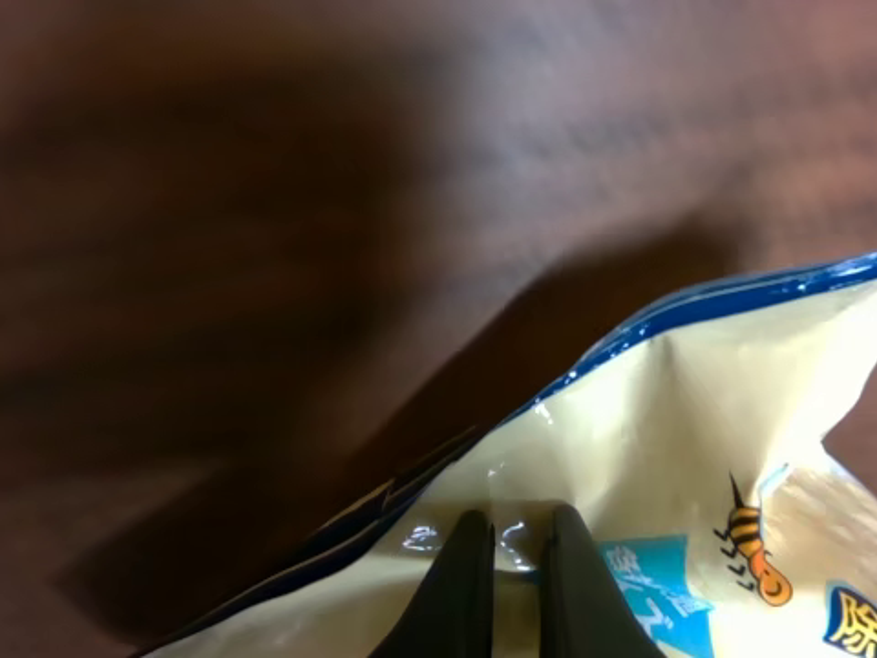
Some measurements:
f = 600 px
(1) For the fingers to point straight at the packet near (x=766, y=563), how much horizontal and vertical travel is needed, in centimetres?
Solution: 4.1 cm to the right, then 0.1 cm down
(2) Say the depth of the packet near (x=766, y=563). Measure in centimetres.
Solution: 9.2 cm
